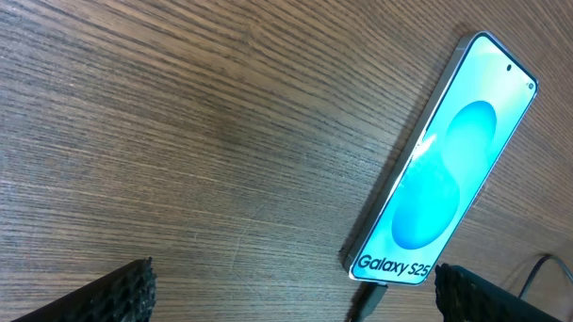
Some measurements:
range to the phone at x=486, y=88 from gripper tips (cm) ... 14.1
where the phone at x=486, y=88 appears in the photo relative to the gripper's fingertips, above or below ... above
